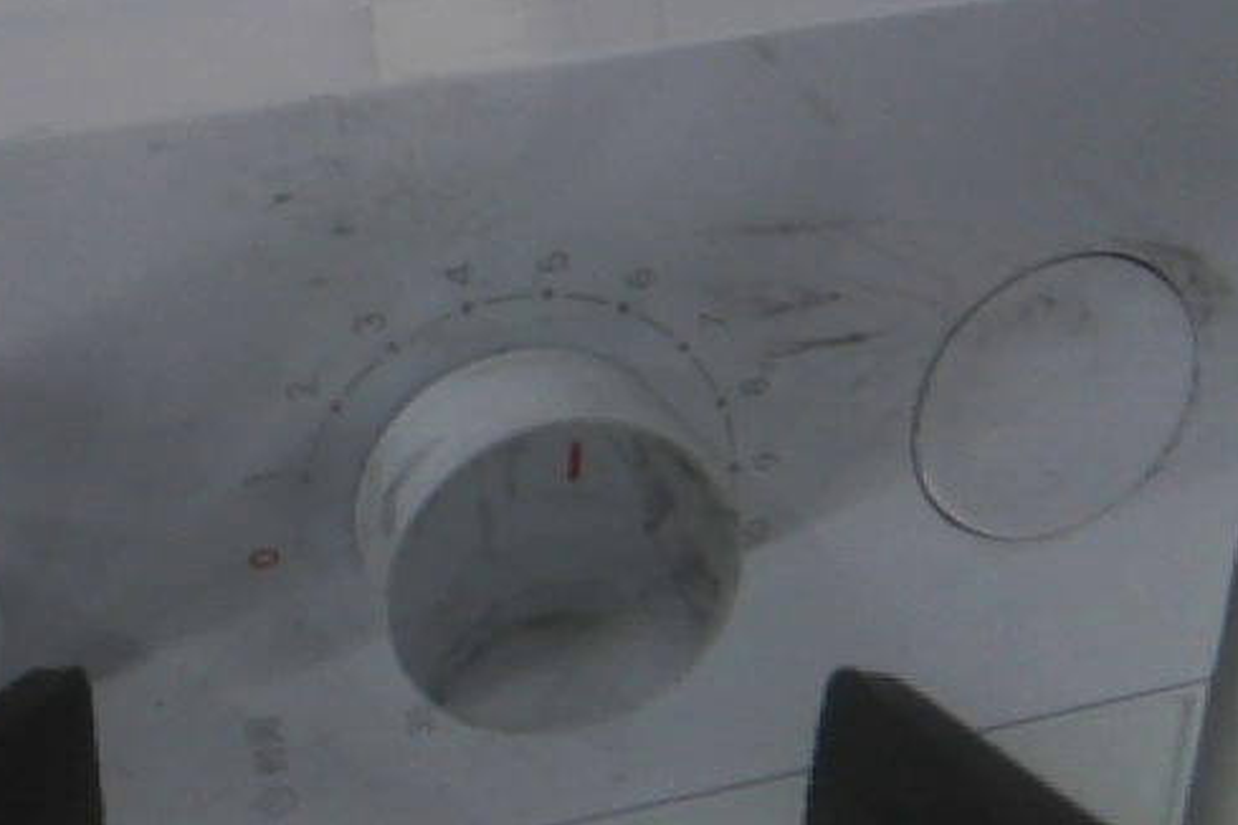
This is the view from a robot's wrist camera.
the round button width, estimated (millimeters): 36
